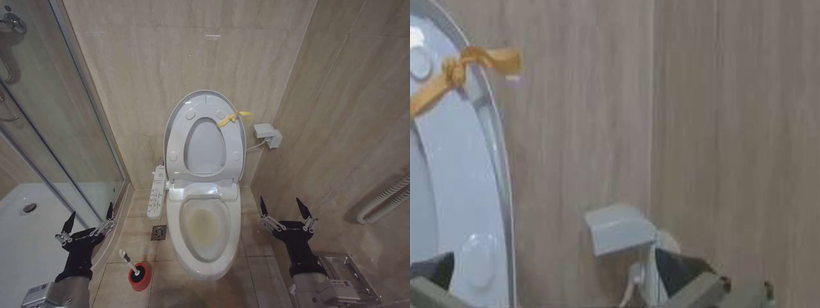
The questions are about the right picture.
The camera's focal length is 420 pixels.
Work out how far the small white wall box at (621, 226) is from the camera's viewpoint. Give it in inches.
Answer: 28.8 in
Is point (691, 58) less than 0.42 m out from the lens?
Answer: Nope
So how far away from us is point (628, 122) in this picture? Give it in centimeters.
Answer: 85.6 cm
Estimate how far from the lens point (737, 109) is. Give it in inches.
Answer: 22.7 in
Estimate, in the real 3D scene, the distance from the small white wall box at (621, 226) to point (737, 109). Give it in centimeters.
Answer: 25.4 cm
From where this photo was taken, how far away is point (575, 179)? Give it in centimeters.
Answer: 83.7 cm
